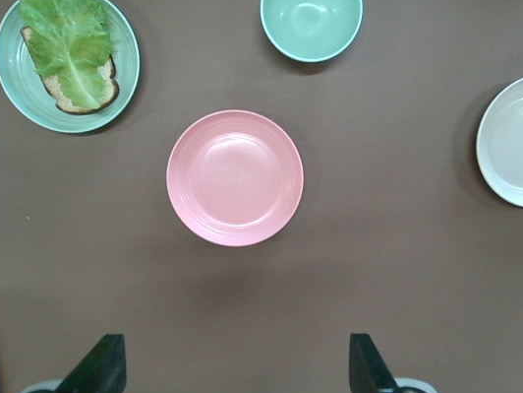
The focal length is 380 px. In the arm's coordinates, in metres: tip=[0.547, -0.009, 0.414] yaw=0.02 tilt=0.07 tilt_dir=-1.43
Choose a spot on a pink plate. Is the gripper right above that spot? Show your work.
Pink plate: pixel (234, 164)
Where the gripper would land: (253, 196)
Gap right in the image: about -0.028 m
Gap up in the image: about 0.048 m
Image right, in the arm's axes = (cos(yaw), sin(yaw)) = (cos(0.02), sin(0.02)) = (1.000, 0.020)
Image up, in the arm's axes = (-sin(yaw), cos(yaw)) = (-0.020, 1.000)
Move = gap right * image right + gap up * image up = -0.028 * (1.000, 0.020) + 0.048 * (-0.020, 1.000) = (-0.029, 0.047) m
New position = tip + move = (0.547, -0.009) + (-0.029, 0.047) = (0.518, 0.038) m
Distance to move = sqrt((-0.029)^2 + 0.047^2) = 0.055 m
Lined up (within 0.02 m)? 0.055 >= 0.02, so no
